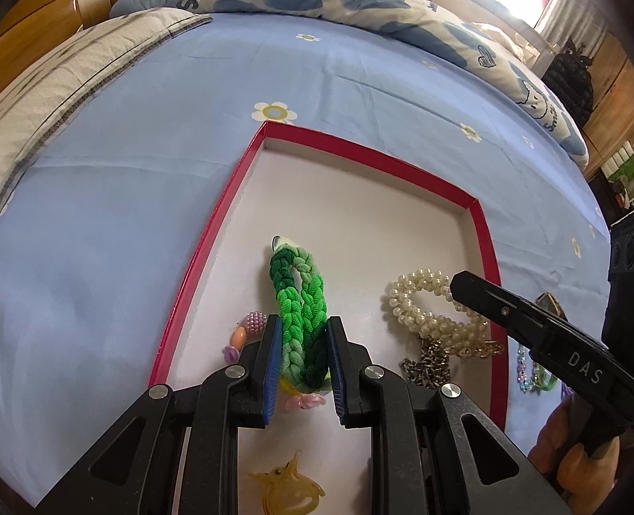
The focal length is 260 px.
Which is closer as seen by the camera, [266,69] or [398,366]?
[398,366]

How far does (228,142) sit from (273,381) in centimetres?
19.2

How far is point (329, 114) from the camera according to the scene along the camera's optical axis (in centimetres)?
24.6

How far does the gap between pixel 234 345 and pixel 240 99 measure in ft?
0.796

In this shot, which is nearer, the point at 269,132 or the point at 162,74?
the point at 269,132

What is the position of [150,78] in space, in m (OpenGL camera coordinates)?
(-0.218, 0.242, -0.224)

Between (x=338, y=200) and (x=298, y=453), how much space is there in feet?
0.564

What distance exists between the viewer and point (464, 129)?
327 millimetres

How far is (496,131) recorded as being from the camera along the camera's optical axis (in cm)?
38.0

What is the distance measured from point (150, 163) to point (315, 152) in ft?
0.461

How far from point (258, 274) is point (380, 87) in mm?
333

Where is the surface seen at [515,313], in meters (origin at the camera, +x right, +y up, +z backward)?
(0.106, -0.029, -0.103)

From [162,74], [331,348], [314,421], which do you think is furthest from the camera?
[162,74]

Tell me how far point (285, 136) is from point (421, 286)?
157 mm

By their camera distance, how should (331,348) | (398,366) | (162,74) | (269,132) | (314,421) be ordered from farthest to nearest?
(162,74)
(269,132)
(398,366)
(314,421)
(331,348)

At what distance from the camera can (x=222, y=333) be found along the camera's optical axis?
0.129 metres

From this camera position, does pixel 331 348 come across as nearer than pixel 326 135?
Yes

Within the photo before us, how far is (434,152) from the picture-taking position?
265 mm

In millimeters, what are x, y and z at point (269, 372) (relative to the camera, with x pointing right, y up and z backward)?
(-16, -39, -80)

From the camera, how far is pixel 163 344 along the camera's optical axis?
9.5cm

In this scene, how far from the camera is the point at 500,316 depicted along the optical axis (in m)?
0.110

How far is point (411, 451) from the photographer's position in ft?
0.150

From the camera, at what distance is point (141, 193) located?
0.508 feet
